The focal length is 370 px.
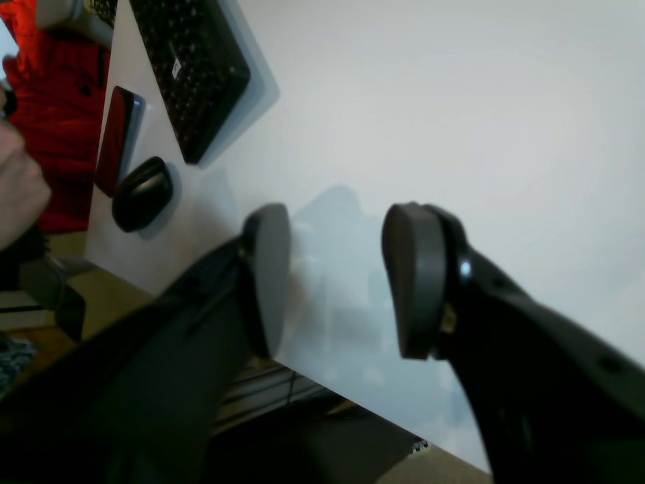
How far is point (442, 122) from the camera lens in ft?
0.801

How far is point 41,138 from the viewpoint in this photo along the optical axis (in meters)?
0.869

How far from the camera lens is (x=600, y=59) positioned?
189mm

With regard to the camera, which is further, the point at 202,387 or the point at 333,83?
the point at 333,83

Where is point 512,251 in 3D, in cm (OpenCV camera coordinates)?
(11.5, 0.5, 21.2)

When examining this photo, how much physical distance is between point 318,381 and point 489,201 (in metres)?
0.192

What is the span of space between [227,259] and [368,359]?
0.206m

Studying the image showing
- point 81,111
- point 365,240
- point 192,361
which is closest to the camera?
point 192,361

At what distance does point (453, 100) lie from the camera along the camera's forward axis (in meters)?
0.240

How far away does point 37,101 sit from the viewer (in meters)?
0.878

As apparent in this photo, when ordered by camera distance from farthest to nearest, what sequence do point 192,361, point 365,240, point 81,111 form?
point 81,111, point 365,240, point 192,361

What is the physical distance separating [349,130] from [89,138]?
83.2cm

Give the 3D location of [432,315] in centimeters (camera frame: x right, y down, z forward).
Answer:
(2.7, 1.8, 8.9)

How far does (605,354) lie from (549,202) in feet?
0.565

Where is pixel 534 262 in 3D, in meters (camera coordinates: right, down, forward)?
(0.124, 0.012, 0.205)

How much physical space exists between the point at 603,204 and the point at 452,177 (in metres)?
0.086

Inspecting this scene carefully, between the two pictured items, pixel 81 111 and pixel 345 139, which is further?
pixel 81 111

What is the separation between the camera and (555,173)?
200 millimetres

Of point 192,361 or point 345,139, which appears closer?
point 192,361

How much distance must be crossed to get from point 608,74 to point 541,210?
0.261ft

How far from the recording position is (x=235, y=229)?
14.73 inches

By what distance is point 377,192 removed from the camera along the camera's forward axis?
27.4cm

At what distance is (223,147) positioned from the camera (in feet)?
1.290
